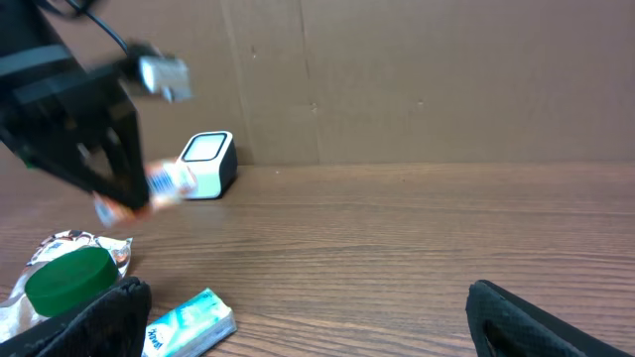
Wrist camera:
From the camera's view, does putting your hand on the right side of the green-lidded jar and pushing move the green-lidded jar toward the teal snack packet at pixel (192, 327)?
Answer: no
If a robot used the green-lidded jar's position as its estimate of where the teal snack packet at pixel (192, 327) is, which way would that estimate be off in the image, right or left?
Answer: left
